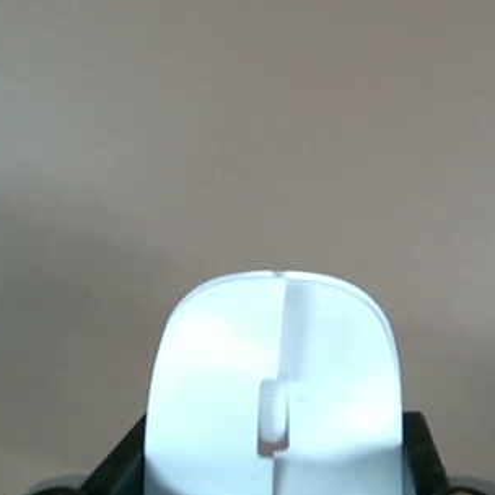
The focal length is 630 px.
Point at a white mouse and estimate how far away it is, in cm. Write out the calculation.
Location: (274, 419)
Endpoints: (145, 441), (401, 441)
Size in the image = 401 − 145 = 256 px
Actual size ≈ 5.4 cm
Depth = focal length × actual size ÷ size in the image = 630 × 5.4 ÷ 256 = 13.3 cm
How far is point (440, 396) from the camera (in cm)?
32.6
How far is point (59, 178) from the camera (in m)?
0.32
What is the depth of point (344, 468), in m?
0.13
